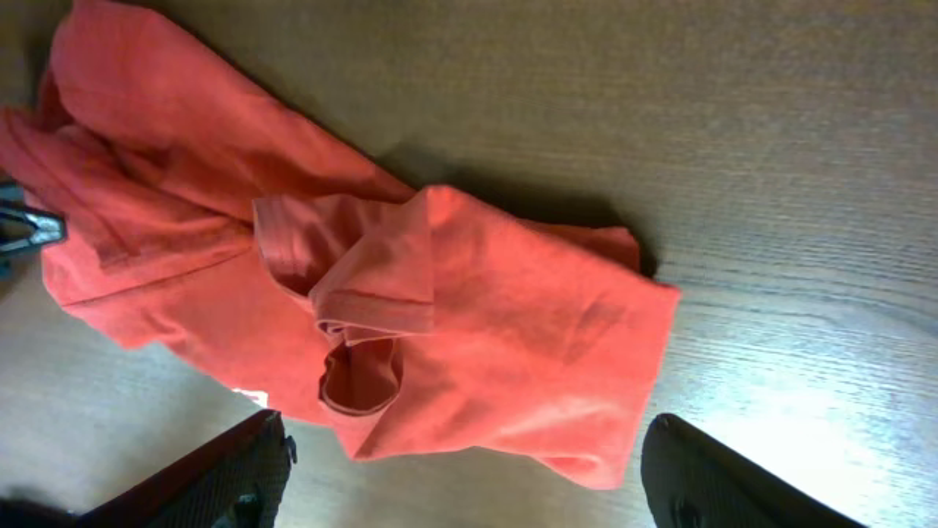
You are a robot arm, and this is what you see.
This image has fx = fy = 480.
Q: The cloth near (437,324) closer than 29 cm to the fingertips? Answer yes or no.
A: yes
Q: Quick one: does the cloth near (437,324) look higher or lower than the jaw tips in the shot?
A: higher
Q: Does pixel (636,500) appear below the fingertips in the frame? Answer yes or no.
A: yes
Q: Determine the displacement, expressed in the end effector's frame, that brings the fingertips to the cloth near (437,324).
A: 1.5 cm left, 5.9 cm down, 13.8 cm forward
